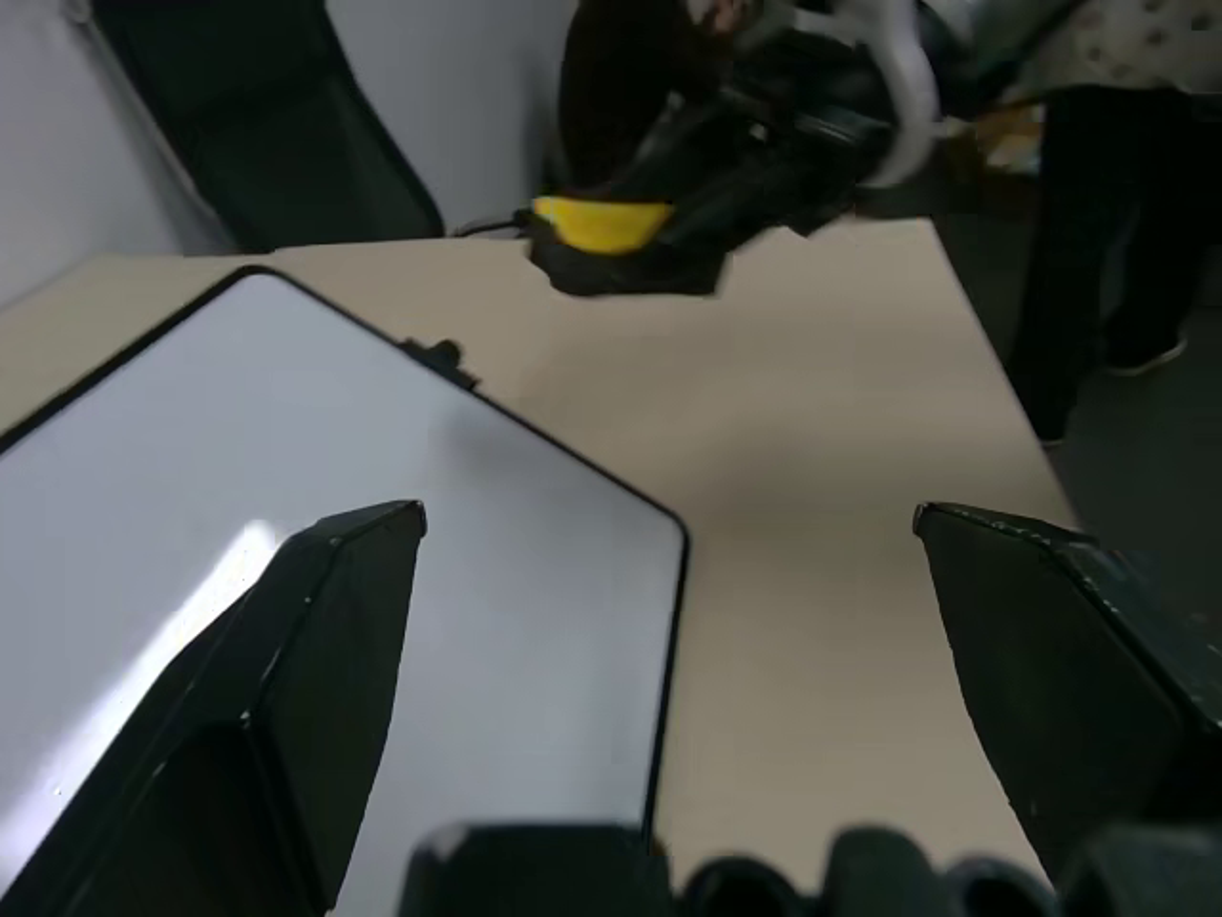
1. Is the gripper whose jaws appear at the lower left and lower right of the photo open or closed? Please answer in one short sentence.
The gripper is open.
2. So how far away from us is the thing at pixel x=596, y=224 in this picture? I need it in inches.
9.5
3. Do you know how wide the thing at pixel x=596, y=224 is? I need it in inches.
0.7
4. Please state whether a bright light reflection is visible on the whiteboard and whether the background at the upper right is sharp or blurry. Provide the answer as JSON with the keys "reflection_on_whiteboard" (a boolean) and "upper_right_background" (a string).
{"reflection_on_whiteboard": true, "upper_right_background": "blurry"}
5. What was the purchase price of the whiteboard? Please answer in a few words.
Cannot be determined from the photo.
